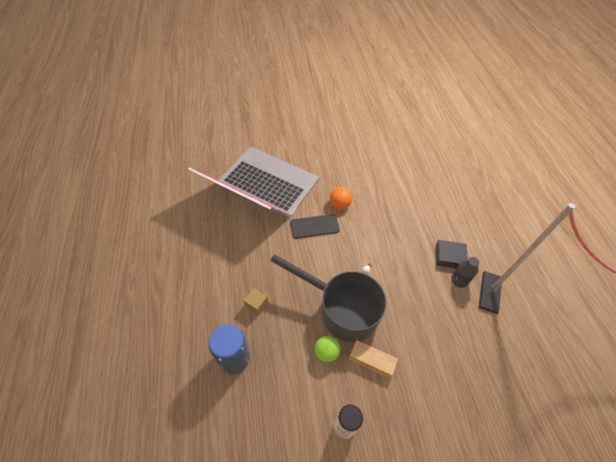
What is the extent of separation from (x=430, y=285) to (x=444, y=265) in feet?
0.271

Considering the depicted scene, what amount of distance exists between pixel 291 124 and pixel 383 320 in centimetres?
87.3

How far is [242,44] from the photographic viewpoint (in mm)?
1880

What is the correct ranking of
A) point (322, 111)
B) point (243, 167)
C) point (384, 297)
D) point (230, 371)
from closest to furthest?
point (230, 371), point (384, 297), point (243, 167), point (322, 111)

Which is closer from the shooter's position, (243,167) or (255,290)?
(255,290)

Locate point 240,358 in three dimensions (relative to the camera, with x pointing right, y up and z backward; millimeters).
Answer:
(-163, -305, -923)

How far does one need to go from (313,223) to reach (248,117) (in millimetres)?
593

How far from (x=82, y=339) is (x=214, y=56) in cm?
137.0

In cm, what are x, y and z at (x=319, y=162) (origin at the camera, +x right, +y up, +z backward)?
(4.1, 25.7, -143.9)

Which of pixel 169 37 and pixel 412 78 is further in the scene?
pixel 169 37

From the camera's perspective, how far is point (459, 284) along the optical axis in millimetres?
1143

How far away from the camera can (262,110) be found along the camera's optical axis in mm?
1602

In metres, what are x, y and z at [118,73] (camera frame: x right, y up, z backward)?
(-0.845, 0.703, -1.722)

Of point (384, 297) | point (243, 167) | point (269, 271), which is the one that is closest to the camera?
point (384, 297)

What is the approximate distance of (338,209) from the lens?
129.5 centimetres

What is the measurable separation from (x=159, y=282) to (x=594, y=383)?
1220mm

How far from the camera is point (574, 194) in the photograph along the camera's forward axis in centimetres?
137.8

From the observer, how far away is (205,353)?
3.366ft

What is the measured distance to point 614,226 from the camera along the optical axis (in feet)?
4.270

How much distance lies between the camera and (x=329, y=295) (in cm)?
112.5

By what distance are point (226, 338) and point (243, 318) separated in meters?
0.179

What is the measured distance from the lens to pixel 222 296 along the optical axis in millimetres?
1120

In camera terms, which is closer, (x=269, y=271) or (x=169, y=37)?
(x=269, y=271)
